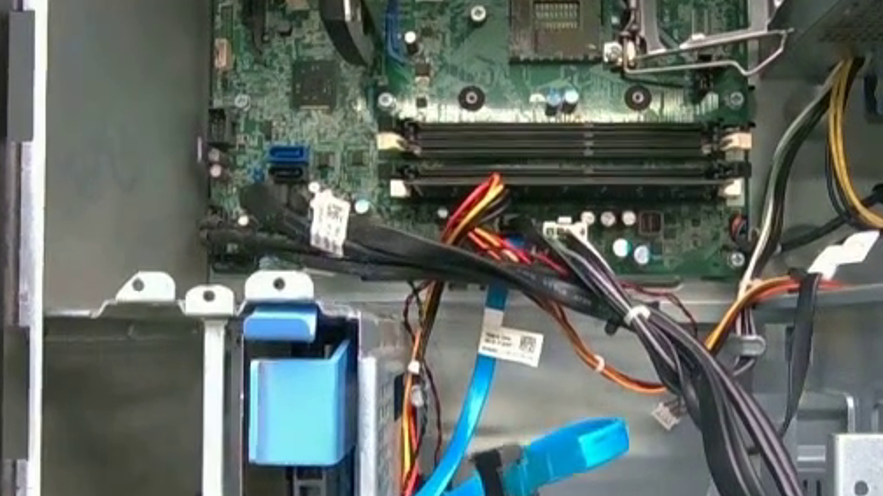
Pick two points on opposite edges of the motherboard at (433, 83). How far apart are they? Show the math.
Physical span ≈ 24.1 cm
Opposite edges: (214, 83), (747, 83)
Span in pixels = 747 − 214 = 533 px
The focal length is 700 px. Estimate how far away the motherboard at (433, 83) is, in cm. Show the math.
Depth = focal length × physical span / span in pixels = 700 × 24.1 / 533 = 31.7 cm
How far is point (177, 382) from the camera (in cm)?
29.5
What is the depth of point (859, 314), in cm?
21.5
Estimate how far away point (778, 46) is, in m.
0.288
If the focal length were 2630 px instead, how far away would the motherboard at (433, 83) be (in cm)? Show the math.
Depth = focal length × physical span / span in pixels = 2630 × 24.1 / 533 = 118.9 cm
